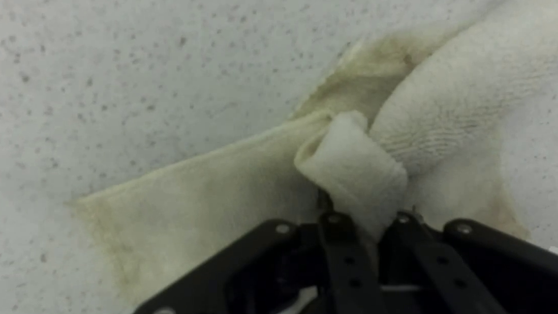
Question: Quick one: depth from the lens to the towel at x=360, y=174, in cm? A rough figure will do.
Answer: 14 cm

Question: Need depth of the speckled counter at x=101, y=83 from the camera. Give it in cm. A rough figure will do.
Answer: 14 cm

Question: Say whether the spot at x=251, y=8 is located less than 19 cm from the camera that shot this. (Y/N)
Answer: Y

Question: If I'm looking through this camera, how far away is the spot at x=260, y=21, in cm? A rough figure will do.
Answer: 14 cm

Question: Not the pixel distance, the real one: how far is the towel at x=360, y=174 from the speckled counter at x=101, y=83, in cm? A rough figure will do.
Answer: 10 cm

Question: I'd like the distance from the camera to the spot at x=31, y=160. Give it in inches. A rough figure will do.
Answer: 6 in

